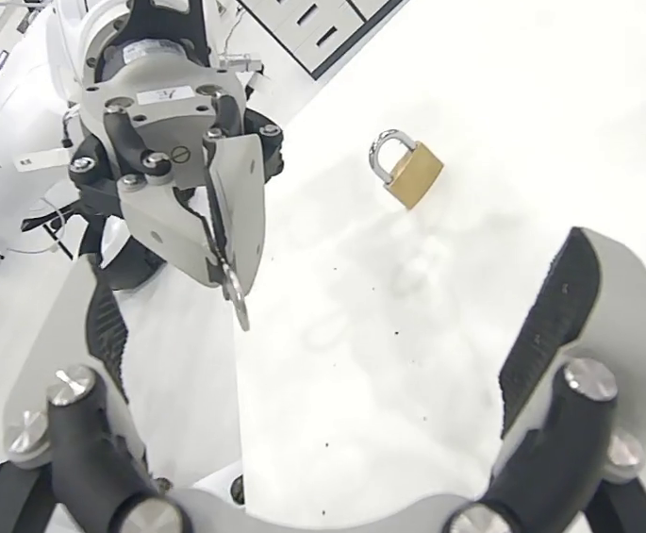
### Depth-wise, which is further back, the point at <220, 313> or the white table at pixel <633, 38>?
I think the point at <220, 313>.

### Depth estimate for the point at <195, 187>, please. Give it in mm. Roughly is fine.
It's roughly 206 millimetres from the lens.

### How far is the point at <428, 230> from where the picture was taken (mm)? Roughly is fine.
Looks like 336 millimetres.

